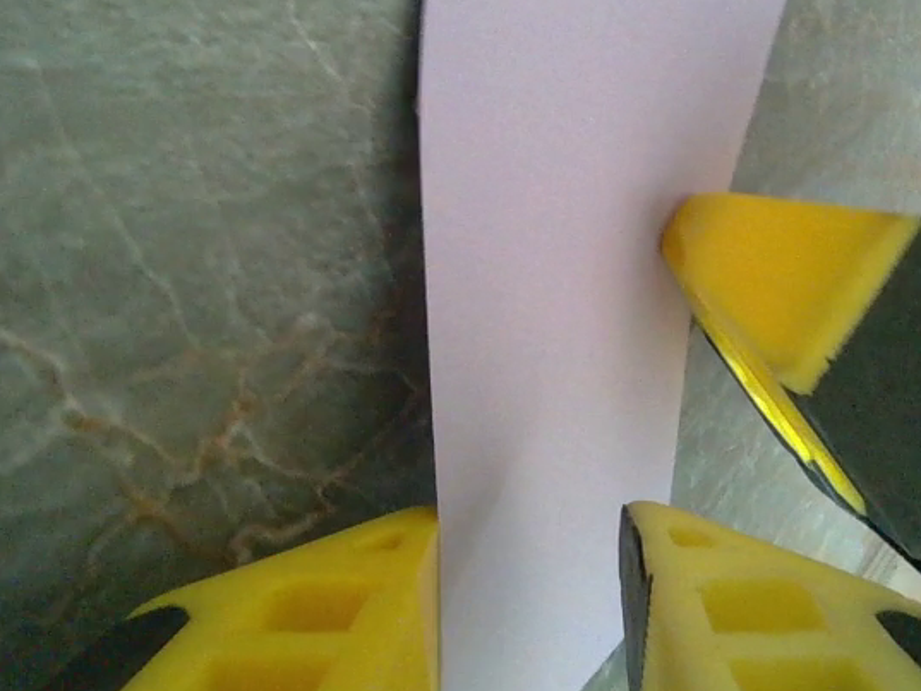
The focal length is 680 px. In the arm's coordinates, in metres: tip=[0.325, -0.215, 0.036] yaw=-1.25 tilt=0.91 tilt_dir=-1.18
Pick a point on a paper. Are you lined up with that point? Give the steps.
Paper: at (602, 9)
Spot straight below the gripper: (436, 481)
Gap right in the picture ≈ 0.045 m
Gap up in the picture ≈ 0.068 m
Picture right, in the arm's axes = (cos(yaw), sin(yaw)) = (cos(-1.25), sin(-1.25)) = (0.315, -0.949)
Picture up, in the arm's axes = (-sin(yaw), cos(yaw)) = (0.949, 0.315)
Move = gap right × picture right + gap up × picture up = 0.045 × (0.315, -0.949) + 0.068 × (0.949, 0.315) = (0.079, -0.021) m
New position = tip + move = (0.325, -0.215) + (0.079, -0.021) = (0.404, -0.236) m
Distance to move = √(0.079² + (-0.021)²) = 0.082 m
Lined up (within 0.02 m)? 0.082 ≥ 0.02, so no
